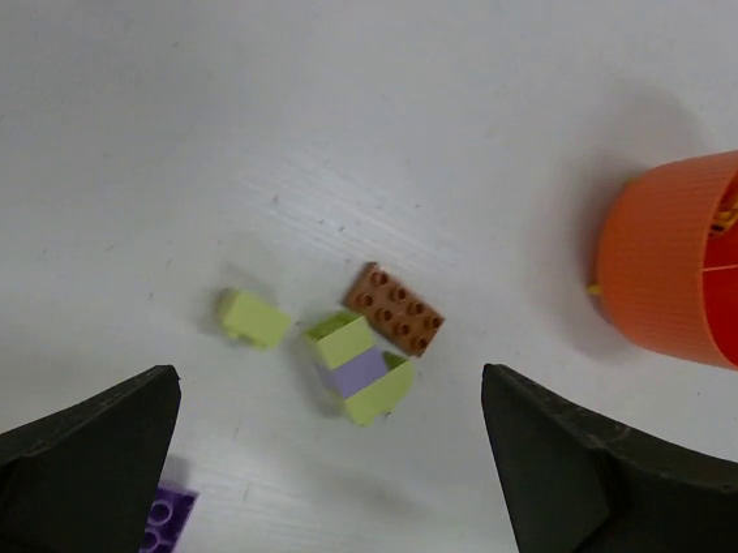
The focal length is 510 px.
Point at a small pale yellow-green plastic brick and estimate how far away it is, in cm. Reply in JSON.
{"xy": [248, 318], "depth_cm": 26.5}
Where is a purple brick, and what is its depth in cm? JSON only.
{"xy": [174, 502], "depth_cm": 27.2}
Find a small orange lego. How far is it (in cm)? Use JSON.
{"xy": [378, 296], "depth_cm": 31.8}
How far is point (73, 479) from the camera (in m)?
0.094
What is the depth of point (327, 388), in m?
0.315
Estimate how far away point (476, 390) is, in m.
0.367
